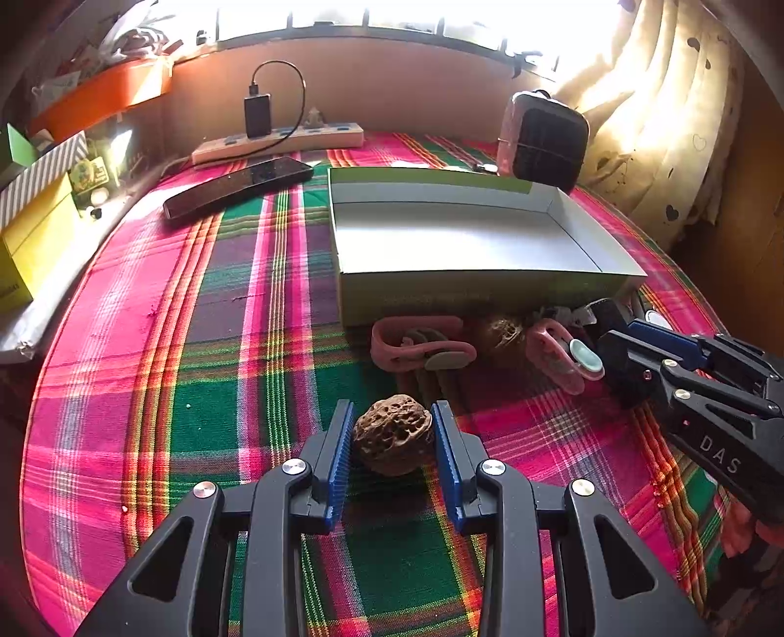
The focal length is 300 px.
Before I go further, how long is the pink clip near (434, 355)? (Unit: m)
0.044 meters.
Which is farther out, the walnut near (393, 434) or the power strip?
The power strip.
What width must the gripper clear to close on the pink clip near (434, 355)? (Unit: m)
0.025 meters.
Which one is closer to the lens, the phone near (273, 175) or the pink clip near (434, 355), in this image?
The pink clip.
